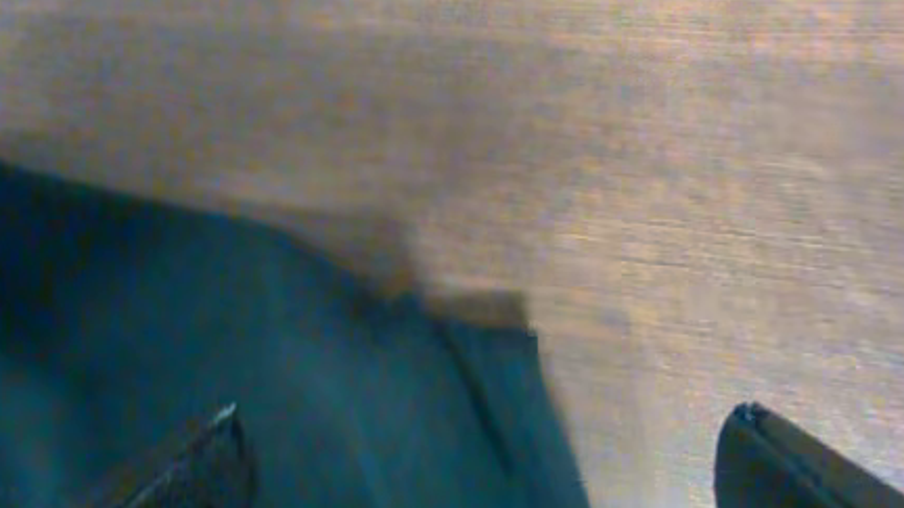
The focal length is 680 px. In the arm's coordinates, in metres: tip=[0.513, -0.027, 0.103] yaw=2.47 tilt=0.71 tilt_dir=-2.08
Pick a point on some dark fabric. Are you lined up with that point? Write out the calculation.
Dark fabric: pixel (53, 312)
Where the gripper would land if it went straight down: (536, 409)
Error right in the picture ≈ -0.164 m
Error up in the picture ≈ 0.029 m
Picture right, in the arm's axes = (cos(yaw), sin(yaw)) = (cos(2.47), sin(2.47)) = (-0.783, 0.622)
Picture up, in the arm's axes = (-sin(yaw), cos(yaw)) = (-0.622, -0.783)
Move = error right × picture right + error up × picture up = -0.164 × (-0.783, 0.622) + 0.029 × (-0.622, -0.783) = (0.110, -0.125) m
New position = tip + move = (0.513, -0.027) + (0.110, -0.125) = (0.623, -0.152) m
Length of the move = √(0.110² + (-0.125)²) = 0.167 m
Lined up (within 0.02 m)? 0.167 ≥ 0.02, so no
